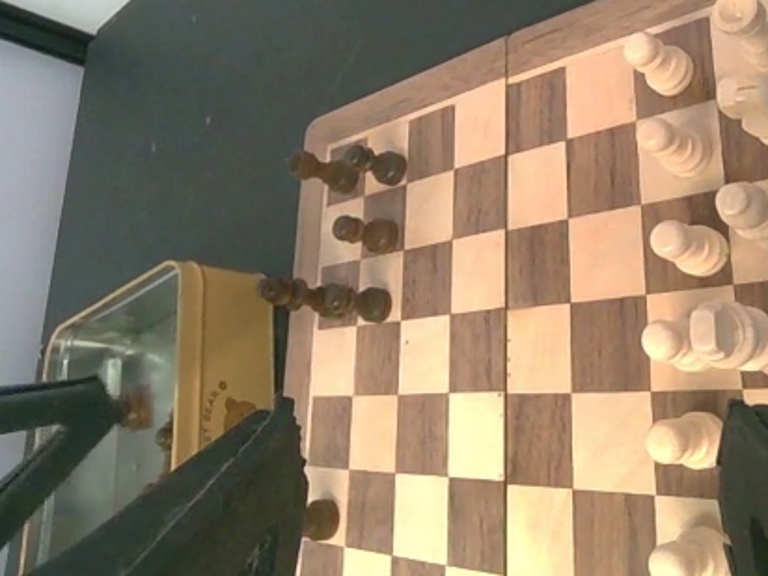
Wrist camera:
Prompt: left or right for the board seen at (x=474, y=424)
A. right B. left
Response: B. left

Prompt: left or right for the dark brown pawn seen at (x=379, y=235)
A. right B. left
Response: B. left

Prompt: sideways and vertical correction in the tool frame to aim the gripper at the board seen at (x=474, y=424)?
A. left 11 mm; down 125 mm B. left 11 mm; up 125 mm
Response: A. left 11 mm; down 125 mm

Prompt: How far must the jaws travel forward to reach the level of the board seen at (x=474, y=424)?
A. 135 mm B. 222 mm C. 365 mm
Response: A. 135 mm

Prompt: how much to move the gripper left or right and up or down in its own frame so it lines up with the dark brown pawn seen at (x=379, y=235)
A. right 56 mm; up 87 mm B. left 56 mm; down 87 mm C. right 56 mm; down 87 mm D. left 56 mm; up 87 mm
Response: B. left 56 mm; down 87 mm

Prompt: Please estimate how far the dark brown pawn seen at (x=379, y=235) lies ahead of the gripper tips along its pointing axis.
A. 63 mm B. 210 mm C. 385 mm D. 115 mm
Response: B. 210 mm

